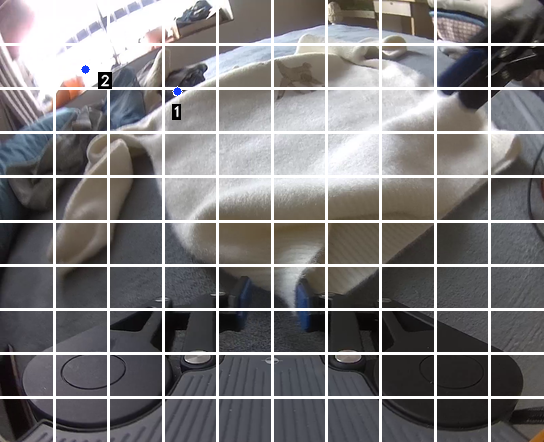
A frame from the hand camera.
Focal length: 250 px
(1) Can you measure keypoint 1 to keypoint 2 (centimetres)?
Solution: Approximately 202.6 centimeters.
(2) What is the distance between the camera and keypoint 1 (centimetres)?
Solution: Approximately 47.7 centimeters.
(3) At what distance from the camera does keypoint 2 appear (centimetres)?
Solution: Approximately 144.9 centimeters.
